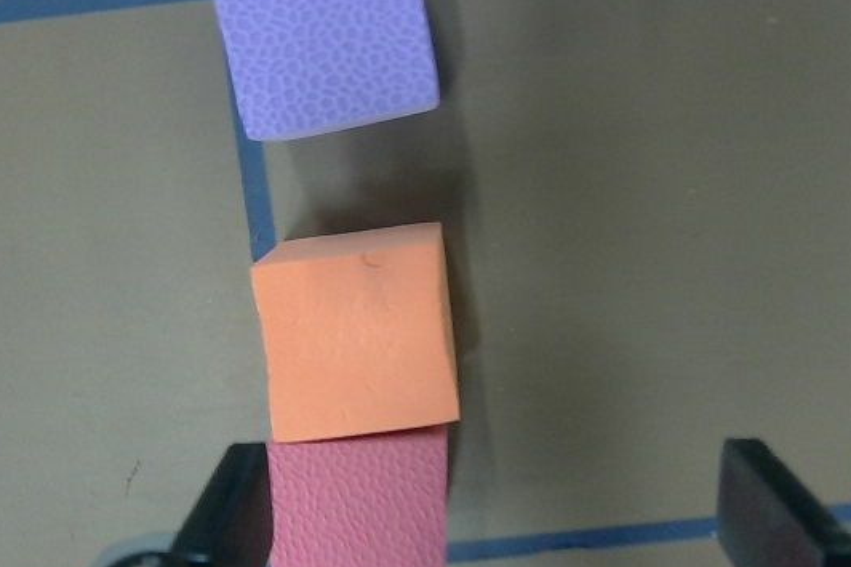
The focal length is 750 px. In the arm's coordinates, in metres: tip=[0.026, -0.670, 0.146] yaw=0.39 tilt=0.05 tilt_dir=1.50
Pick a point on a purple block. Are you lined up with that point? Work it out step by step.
Purple block: at (319, 0)
Spot straight below the gripper: (469, 315)
Gap right in the image ≈ -0.044 m
Gap up in the image ≈ 0.108 m
Image right, in the arm's axes = (cos(yaw), sin(yaw)) = (cos(0.39), sin(0.39)) = (0.925, 0.380)
Image up, in the arm's axes = (-sin(yaw), cos(yaw)) = (-0.380, 0.925)
Move = gap right * image right + gap up * image up = -0.044 * (0.925, 0.380) + 0.108 * (-0.380, 0.925) = (-0.082, 0.083) m
Target = tip + move = (0.026, -0.670) + (-0.082, 0.083) = (-0.056, -0.587) m
Distance to move = sqrt((-0.082)^2 + 0.083^2) = 0.117 m
Lined up (within 0.02 m)? 0.117 >= 0.02, so no
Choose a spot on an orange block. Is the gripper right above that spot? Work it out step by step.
Orange block: at (354, 305)
Spot straight below the gripper: (469, 315)
Gap right in the image ≈ -0.038 m
Gap up in the image ≈ 0.018 m
Image right, in the arm's axes = (cos(yaw), sin(yaw)) = (cos(0.39), sin(0.39)) = (0.925, 0.380)
Image up, in the arm's axes = (-sin(yaw), cos(yaw)) = (-0.380, 0.925)
Move = gap right * image right + gap up * image up = -0.038 * (0.925, 0.380) + 0.018 * (-0.380, 0.925) = (-0.042, 0.002) m
Target = tip + move = (0.026, -0.670) + (-0.042, 0.002) = (-0.016, -0.668) m
Distance to move = sqrt((-0.042)^2 + 0.002^2) = 0.042 m
Lined up (within 0.02 m)? 0.042 >= 0.02, so no
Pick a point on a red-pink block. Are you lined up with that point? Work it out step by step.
Red-pink block: at (357, 500)
Spot straight below the gripper: (469, 315)
Gap right in the image ≈ -0.040 m
Gap up in the image ≈ -0.050 m
Image right, in the arm's axes = (cos(yaw), sin(yaw)) = (cos(0.39), sin(0.39)) = (0.925, 0.380)
Image up, in the arm's axes = (-sin(yaw), cos(yaw)) = (-0.380, 0.925)
Move = gap right * image right + gap up * image up = -0.040 * (0.925, 0.380) + (-0.050) * (-0.380, 0.925) = (-0.018, -0.061) m
Target = tip + move = (0.026, -0.670) + (-0.018, -0.061) = (0.008, -0.731) m
Distance to move = sqrt((-0.018)^2 + (-0.061)^2) = 0.064 m
Lined up (within 0.02 m)? 0.064 >= 0.02, so no
